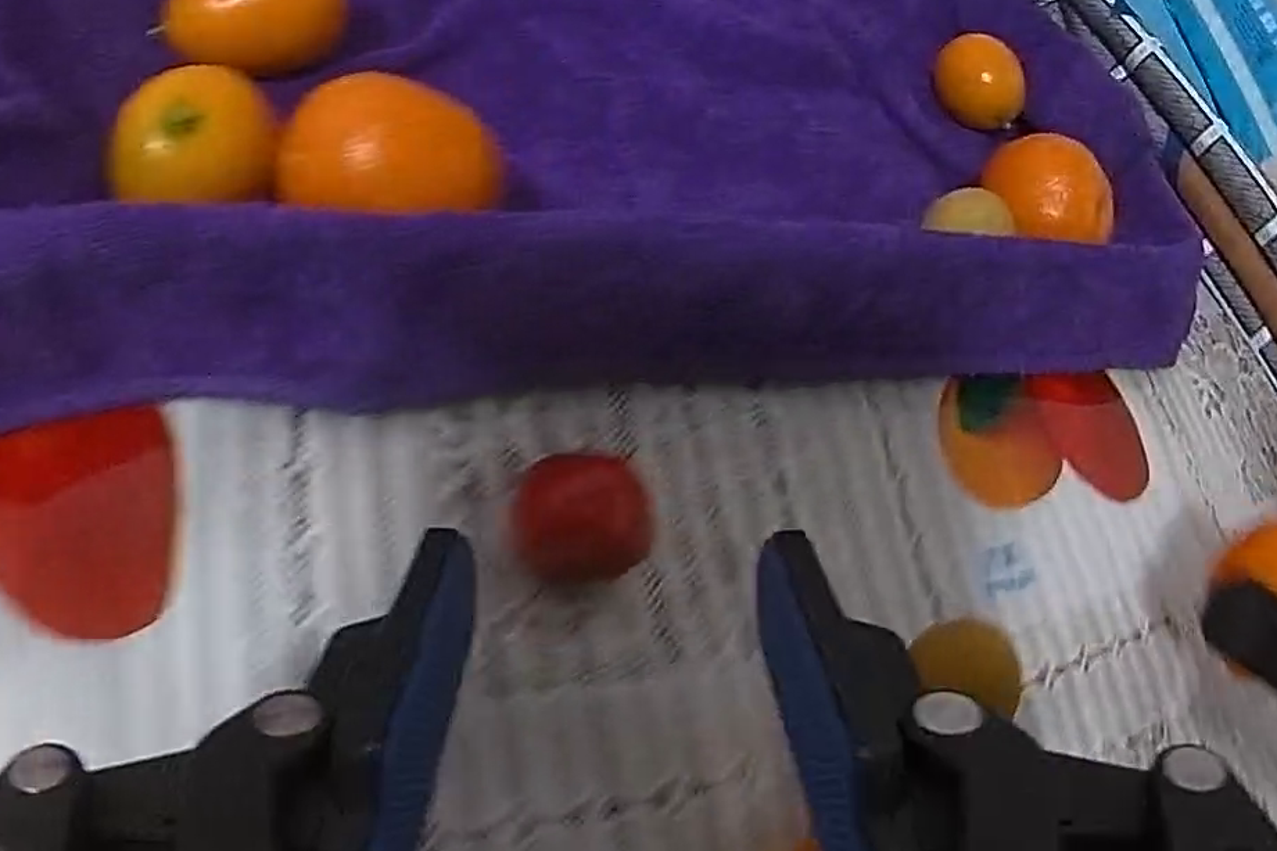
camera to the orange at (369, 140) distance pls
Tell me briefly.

13.6 cm or so.

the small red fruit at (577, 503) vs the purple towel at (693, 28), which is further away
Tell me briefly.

Looks like the purple towel.

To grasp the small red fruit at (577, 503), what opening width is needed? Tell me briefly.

Approximately 2.2 cm.

